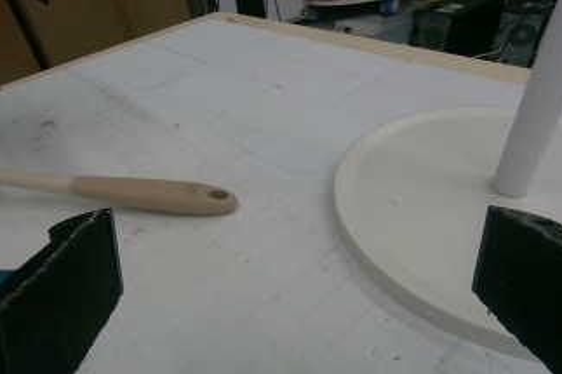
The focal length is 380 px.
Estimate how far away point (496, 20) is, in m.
1.510
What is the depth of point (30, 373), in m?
0.061
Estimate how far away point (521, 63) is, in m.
1.446
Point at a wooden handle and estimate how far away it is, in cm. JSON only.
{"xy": [183, 197], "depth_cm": 24.9}
